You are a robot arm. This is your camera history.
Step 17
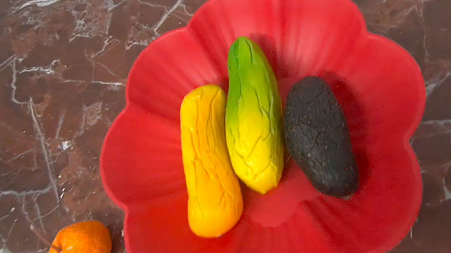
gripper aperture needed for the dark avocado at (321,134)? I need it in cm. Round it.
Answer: 5
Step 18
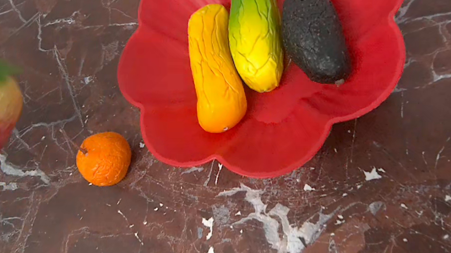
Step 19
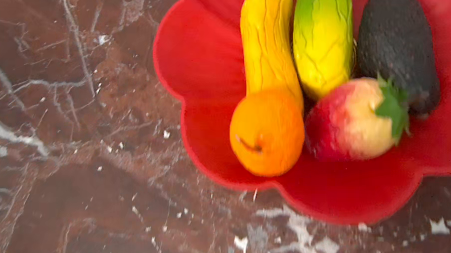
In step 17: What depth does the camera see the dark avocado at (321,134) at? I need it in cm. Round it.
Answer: 24
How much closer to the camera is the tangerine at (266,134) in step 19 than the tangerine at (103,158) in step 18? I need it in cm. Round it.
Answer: 10
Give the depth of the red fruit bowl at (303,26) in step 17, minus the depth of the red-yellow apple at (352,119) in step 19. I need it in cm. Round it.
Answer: 10
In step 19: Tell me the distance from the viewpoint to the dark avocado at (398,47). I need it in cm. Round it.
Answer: 23
